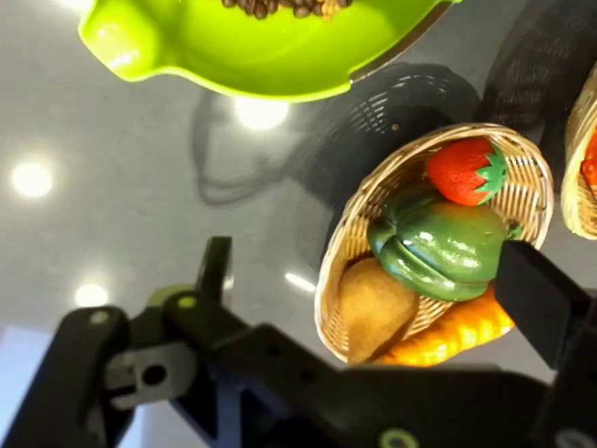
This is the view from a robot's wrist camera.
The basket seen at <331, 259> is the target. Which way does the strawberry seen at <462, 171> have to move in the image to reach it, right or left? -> Left
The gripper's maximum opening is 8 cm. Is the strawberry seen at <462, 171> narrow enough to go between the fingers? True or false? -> True
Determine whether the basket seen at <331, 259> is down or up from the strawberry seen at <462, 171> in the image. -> Down
